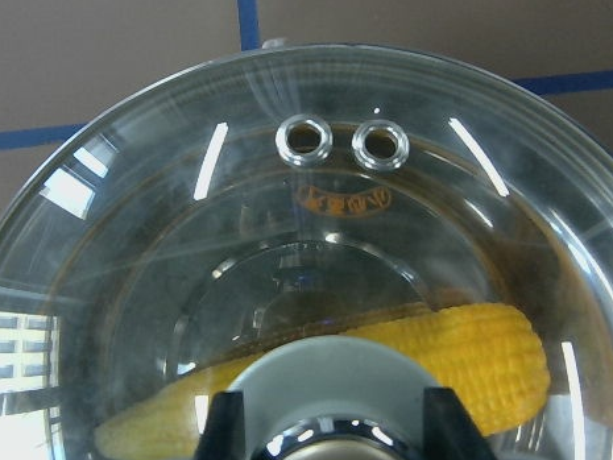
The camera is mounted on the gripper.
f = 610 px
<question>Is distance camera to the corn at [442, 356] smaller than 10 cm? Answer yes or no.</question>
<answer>no</answer>
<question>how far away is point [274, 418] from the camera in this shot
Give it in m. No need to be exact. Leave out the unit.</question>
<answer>0.16</answer>
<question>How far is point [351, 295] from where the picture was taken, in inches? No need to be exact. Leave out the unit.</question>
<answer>12</answer>
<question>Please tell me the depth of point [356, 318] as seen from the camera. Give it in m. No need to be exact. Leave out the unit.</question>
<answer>0.29</answer>
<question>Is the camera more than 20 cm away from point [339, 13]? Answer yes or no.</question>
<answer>yes</answer>
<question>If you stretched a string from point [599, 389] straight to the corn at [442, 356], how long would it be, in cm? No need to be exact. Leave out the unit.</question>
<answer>6</answer>
